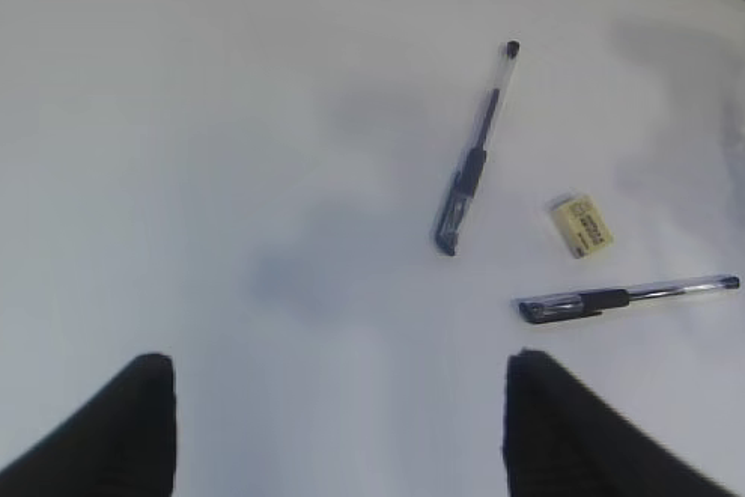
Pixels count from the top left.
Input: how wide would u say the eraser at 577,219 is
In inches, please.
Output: Looks like 1.0 inches.
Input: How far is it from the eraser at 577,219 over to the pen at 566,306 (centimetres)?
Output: Best guess: 5.2 centimetres.
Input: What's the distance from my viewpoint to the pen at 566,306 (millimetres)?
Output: It's roughly 412 millimetres from the lens.
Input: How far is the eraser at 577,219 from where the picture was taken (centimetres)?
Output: The eraser at 577,219 sits about 42.9 centimetres away.
